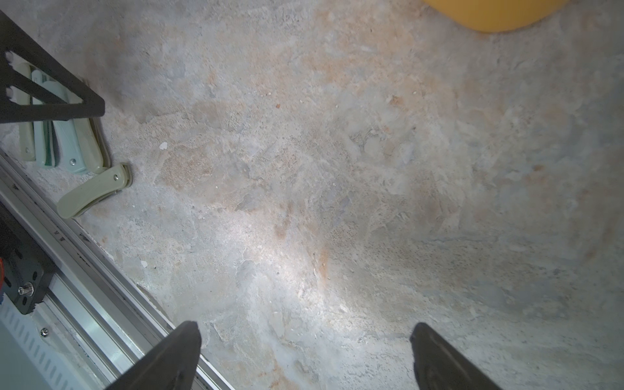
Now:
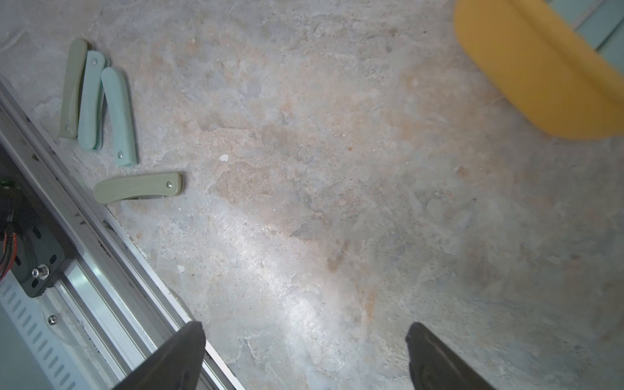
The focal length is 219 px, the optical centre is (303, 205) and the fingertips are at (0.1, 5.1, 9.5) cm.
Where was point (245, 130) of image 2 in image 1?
[177, 113]
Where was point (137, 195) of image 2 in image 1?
[94, 198]
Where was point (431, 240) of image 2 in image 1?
[375, 184]
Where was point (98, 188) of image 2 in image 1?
[61, 201]
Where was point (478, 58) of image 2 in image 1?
out of view
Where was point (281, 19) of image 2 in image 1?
out of view
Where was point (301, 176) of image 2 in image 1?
[235, 147]
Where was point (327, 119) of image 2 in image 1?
[251, 81]
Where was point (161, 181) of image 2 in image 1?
[109, 176]
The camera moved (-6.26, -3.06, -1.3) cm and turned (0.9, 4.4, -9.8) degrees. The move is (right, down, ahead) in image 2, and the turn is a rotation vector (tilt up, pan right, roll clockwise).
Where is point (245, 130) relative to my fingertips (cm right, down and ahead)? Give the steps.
In image 1: (177, 113)
Lens distortion: small
With the camera's turn undone = (177, 113) rotated by (-0.9, -4.4, 9.8) degrees = (173, 91)
Shift in x = 173 - 245 = -72 px
Pixels from centre = 173 - 303 = -130 px
Depth = (focal length · move right - pixels from centre · move ahead) / shift = (219 · (-6.26) - (-130) · (-1.3)) / (-72) = (-1370.94 - 169) / (-72) = -1539.94 / (-72) = 21.4 cm
Right of the camera ≈ -5.6 cm
Down from the camera ≈ -6.9 cm
Offset = (right, down, depth) - fingertips = (-5.6, -6.9, 21.4) - (0.1, 5.1, 9.5) = (-5.7, -12.0, 11.9) cm
Would closing now pinch that exact spot? no
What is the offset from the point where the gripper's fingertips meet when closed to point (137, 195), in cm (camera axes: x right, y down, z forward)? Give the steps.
In image 1: (94, 198)
Lens distortion: small
With the camera's turn undone = (94, 198) rotated by (-0.9, -4.4, 9.8) degrees = (64, 161)
Shift in x = 64 - 137 = -73 px
Pixels from centre = 64 - 303 = -239 px
Depth = (focal length · move right - pixels from centre · move ahead) / shift = (219 · (-6.26) - (-239) · (-1.3)) / (-73) = (-1370.94 - 310.7) / (-73) = -1681.64 / (-73) = 23.0 cm
Right of the camera = (x - centre x) · depth / focal length = (137 - 303) · 23.0 / 219 = -17.4 cm
Down from the camera = (y - centre y) · depth / focal length = (195 - 205) · 23.0 / 219 = -1.1 cm
Offset = (right, down, depth) - fingertips = (-17.4, -1.1, 23.0) - (0.1, 5.1, 9.5) = (-17.5, -6.2, 13.5) cm
Would closing now pinch that exact spot? no
